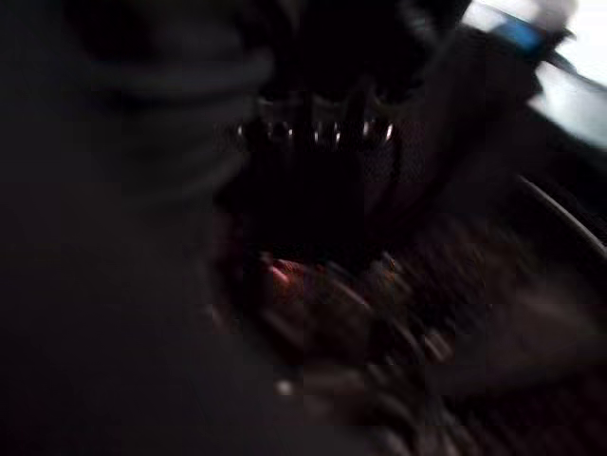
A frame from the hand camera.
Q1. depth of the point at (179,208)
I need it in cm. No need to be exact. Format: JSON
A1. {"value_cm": 9}

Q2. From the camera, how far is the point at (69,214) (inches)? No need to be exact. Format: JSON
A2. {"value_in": 3}

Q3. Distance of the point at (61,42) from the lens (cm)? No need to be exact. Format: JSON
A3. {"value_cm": 8}

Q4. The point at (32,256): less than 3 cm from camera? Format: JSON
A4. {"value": false}

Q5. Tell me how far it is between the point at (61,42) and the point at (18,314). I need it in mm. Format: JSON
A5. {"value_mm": 70}

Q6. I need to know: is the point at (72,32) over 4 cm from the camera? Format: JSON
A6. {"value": true}

